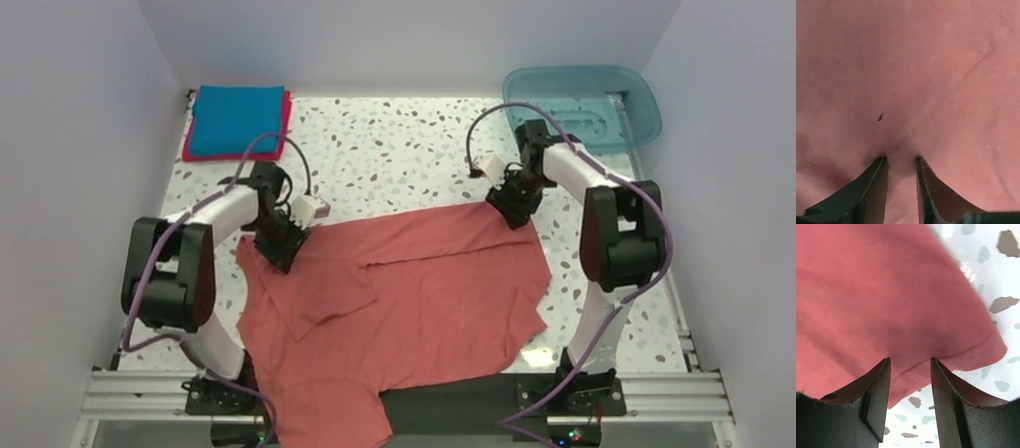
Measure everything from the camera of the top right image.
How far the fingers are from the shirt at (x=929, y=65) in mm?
63

